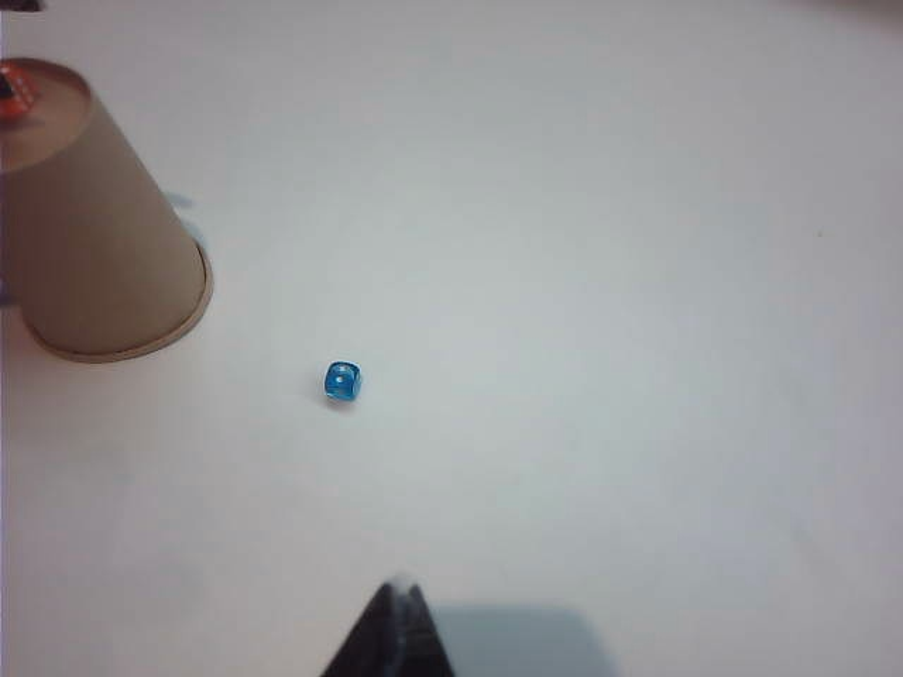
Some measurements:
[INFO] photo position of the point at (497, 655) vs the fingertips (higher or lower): Lower
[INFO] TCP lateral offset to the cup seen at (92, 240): Left: 12 centimetres
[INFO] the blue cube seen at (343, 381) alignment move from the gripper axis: Left: 4 centimetres; down: 6 centimetres
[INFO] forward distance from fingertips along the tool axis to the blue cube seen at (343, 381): 14 centimetres
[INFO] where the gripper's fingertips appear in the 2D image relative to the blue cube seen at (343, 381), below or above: Below
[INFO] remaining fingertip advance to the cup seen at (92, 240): 14 centimetres
